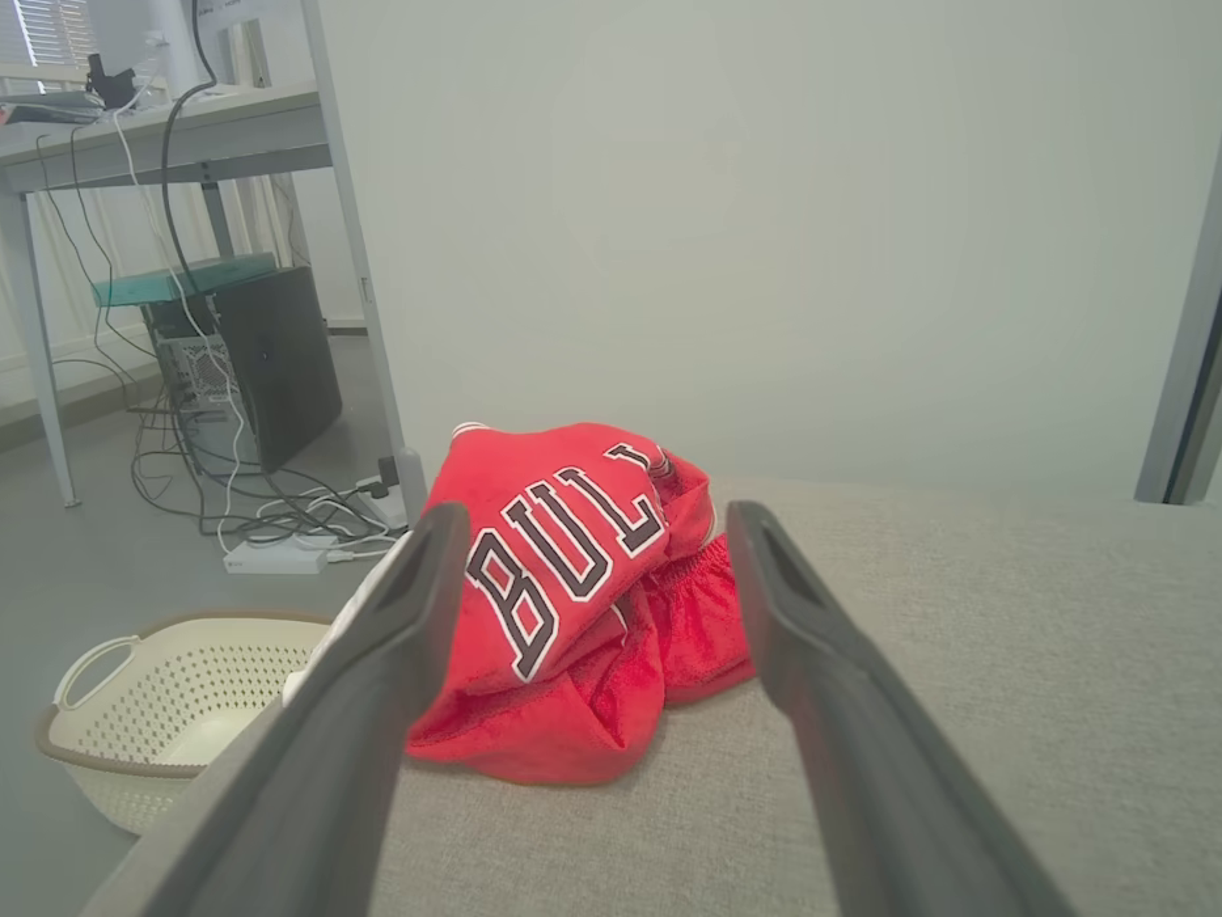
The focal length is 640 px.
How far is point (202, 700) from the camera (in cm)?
81.2
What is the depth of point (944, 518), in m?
0.431
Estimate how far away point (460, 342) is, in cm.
89.8
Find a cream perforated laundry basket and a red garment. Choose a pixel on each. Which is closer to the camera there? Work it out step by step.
Cream perforated laundry basket: pixel (146, 729), depth ≈ 75.5 cm
Red garment: pixel (600, 624), depth ≈ 28.1 cm
Depths: 28.1 < 75.5
Answer: red garment
